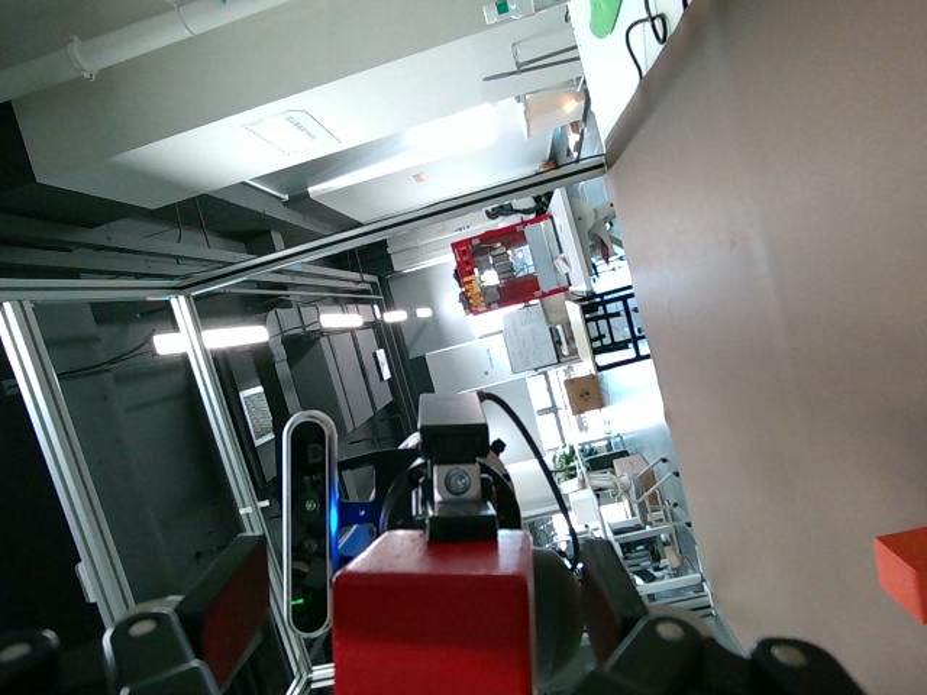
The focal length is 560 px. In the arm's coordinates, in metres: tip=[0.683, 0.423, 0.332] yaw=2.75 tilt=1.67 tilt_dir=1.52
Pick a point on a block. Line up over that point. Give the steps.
Block: pixel (433, 623)
Spot straight below the gripper: (432, 553)
Gap right in the picture ≈ -0.003 m
Gap up in the picture ≈ 0.026 m (measured in the arm's xy plane; from this camera angle, the point appears below the landing spot)
Picture right, in the arm's axes = (cos(yaw), sin(yaw)) = (cos(2.75), sin(2.75)) = (-0.924, 0.382)
Picture up, in the arm's axes = (-sin(yaw), cos(yaw)) = (-0.382, -0.924)
Move = gap right × picture right + gap up × picture up = -0.003 × (-0.924, 0.382) + 0.026 × (-0.382, -0.924) = (-0.007, -0.025) m
New position = tip + move = (0.683, 0.423) + (-0.007, -0.025) = (0.676, 0.398) m
Length of the move = √((-0.007)² + (-0.025)²) = 0.026 m
Already lined up (within 0.02 m)? 0.026 ≥ 0.02, so no
